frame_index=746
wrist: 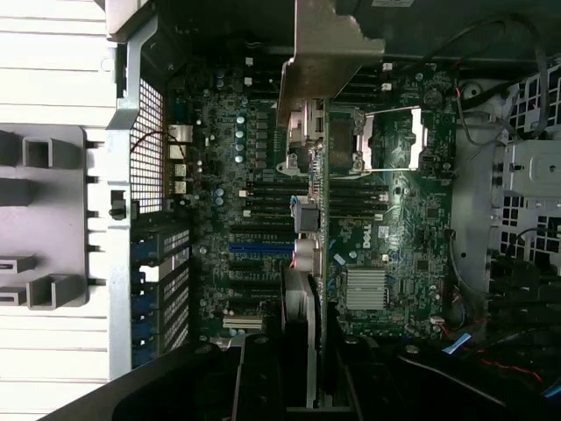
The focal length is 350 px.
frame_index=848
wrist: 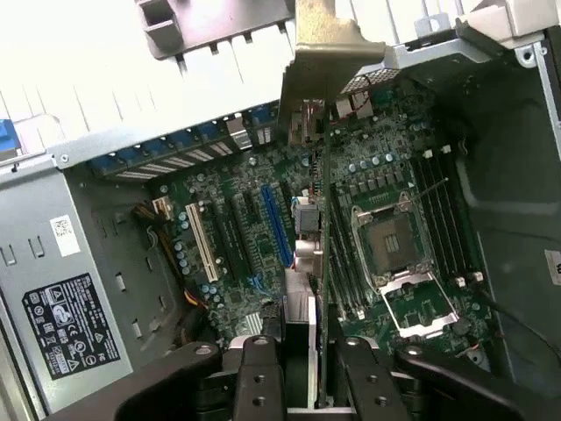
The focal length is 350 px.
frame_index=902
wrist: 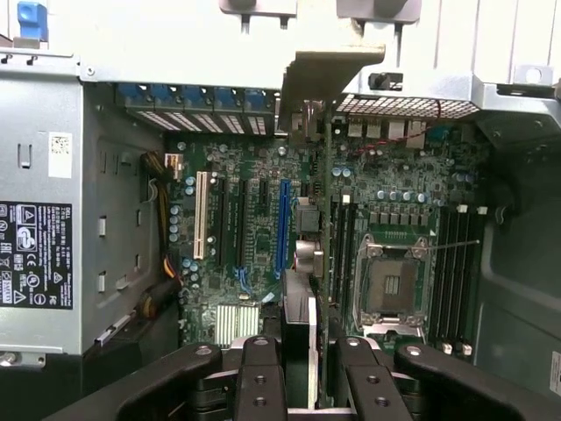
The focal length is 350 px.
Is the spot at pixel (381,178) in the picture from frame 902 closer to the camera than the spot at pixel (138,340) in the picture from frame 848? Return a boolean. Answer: false
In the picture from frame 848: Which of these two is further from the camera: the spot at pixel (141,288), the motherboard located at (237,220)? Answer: the motherboard located at (237,220)
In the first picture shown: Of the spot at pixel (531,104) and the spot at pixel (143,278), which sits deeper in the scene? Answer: the spot at pixel (531,104)
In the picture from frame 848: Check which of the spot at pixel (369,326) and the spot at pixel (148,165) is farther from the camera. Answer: the spot at pixel (369,326)
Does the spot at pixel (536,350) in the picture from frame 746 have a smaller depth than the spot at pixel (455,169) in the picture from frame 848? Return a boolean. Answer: true
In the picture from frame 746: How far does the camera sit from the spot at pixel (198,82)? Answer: 36.8 cm
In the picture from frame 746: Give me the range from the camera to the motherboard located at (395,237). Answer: 37.9 cm
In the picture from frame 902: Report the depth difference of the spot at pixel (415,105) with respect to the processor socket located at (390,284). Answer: -8.2 cm
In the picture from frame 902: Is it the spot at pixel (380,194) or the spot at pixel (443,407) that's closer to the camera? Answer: the spot at pixel (443,407)
